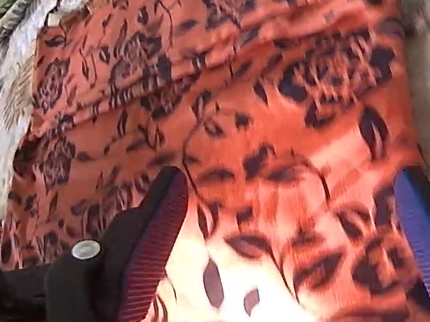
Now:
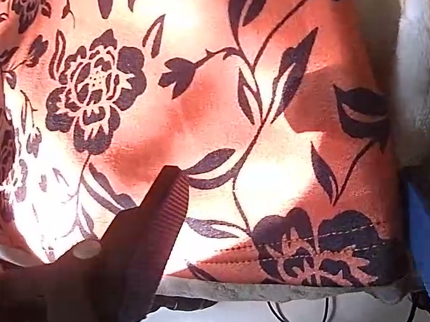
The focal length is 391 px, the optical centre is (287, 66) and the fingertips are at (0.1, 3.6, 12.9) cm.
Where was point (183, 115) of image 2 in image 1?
out of view
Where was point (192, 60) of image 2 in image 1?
out of view
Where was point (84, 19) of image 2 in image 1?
[188, 298]
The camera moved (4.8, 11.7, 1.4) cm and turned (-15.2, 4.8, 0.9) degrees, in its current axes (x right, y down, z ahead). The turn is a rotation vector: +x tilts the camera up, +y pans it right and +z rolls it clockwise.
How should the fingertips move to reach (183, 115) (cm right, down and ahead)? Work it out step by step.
In image 1: out of view, so can't triangulate
Depth by eye ≈ 16.3 cm
Right of the camera ≈ -4.5 cm
Down from the camera ≈ 2.1 cm
Offset = (right, down, depth) − fingertips = (-4.5, 2.1, 16.3) − (0.1, 3.6, 12.9) = (-4.6, -1.5, 3.4) cm
Is that point where the fingertips would close? no
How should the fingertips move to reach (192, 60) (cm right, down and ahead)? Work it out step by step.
In image 1: out of view, so can't triangulate
Depth by eye ≈ 16.6 cm
Right of the camera = (x − centre x) × depth / focal length = (192 − 287) × 16.6 / 391 = -4.0 cm
Down from the camera = (y − centre y) × depth / focal length = (60 − 66) × 16.6 / 391 = -0.3 cm
Offset = (right, down, depth) − fingertips = (-4.0, -0.3, 16.6) − (0.1, 3.6, 12.9) = (-4.1, -3.9, 3.7) cm
Is that point where the fingertips would close? no
